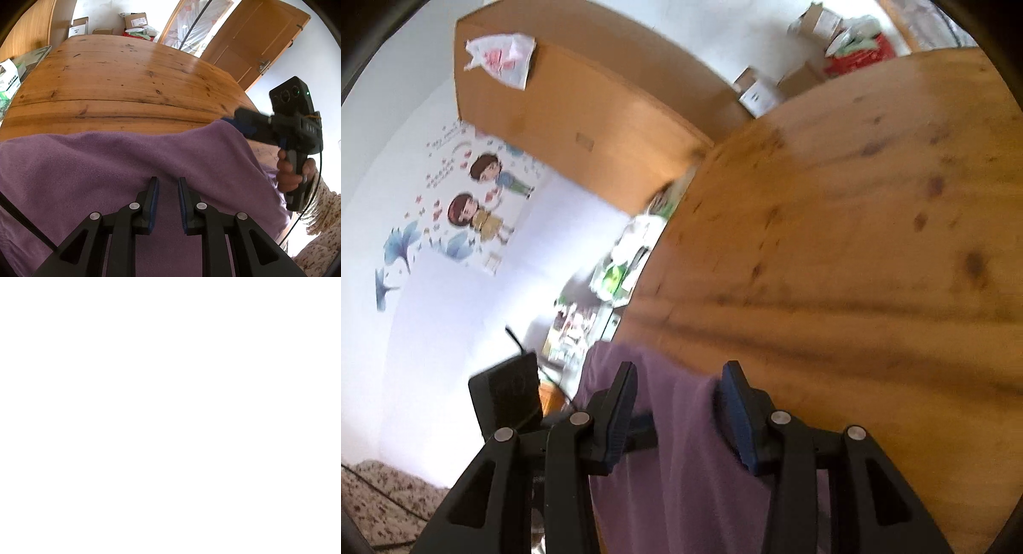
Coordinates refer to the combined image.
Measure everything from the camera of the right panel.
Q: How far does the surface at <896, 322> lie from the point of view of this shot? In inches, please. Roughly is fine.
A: The surface at <896, 322> sits about 4 inches away.
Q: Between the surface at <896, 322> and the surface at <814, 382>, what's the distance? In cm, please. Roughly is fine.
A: About 5 centimeters, straight-line.
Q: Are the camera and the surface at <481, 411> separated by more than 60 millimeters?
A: yes
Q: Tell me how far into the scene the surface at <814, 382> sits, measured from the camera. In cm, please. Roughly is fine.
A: Somewhere near 12 centimeters.
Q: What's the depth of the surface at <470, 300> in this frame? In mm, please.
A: 1076 millimeters or so.
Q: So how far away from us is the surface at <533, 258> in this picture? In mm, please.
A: The depth is 1264 millimeters.
